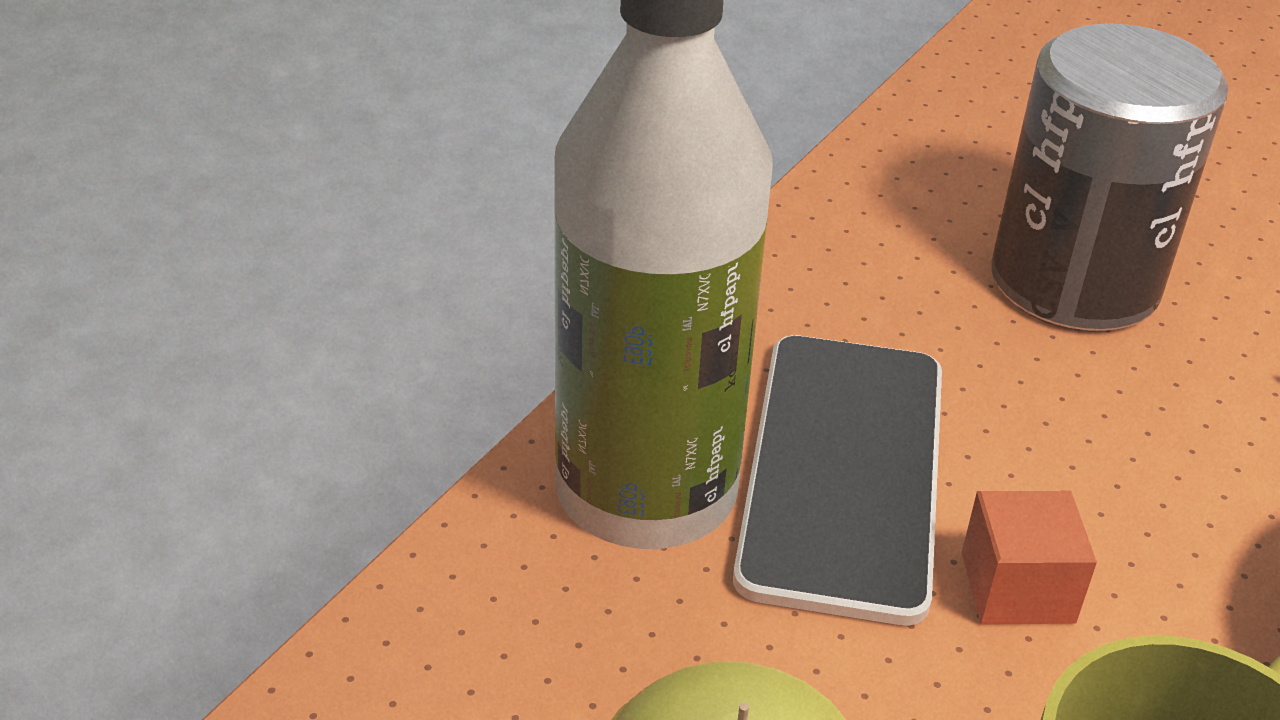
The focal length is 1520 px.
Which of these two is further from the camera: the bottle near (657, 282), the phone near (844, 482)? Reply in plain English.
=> Farther: the phone
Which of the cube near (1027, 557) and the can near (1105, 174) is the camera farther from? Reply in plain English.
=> That would be the can.
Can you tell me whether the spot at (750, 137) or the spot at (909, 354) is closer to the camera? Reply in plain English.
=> The spot at (750, 137) is nearer.
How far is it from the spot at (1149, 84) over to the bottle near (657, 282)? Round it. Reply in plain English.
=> Straight line: 24 centimetres.
